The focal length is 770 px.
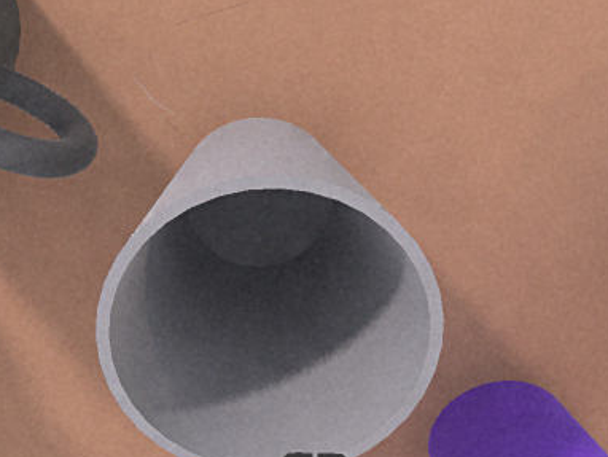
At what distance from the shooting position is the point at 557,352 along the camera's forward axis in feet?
0.993

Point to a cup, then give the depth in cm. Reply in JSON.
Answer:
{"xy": [268, 308], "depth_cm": 25.2}

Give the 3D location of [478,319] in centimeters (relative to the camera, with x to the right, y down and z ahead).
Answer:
(6.6, 3.5, 29.4)

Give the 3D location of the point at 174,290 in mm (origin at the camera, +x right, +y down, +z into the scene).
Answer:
(-39, 19, 230)

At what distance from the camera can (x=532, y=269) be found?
0.288m

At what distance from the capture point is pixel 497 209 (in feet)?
0.912

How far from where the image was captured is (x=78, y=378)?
0.952 feet

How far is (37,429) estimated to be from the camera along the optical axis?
0.298 meters

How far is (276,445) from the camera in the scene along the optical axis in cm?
19.7

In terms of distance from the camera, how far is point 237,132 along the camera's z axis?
0.749ft

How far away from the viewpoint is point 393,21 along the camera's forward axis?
25.1 centimetres
